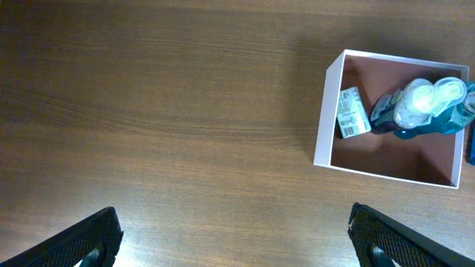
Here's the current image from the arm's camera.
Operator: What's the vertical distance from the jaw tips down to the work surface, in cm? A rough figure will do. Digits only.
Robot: 37
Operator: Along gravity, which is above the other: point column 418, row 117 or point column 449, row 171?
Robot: point column 418, row 117
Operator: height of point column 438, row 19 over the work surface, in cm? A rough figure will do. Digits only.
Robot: 0
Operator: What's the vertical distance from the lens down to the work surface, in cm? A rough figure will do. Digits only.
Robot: 47
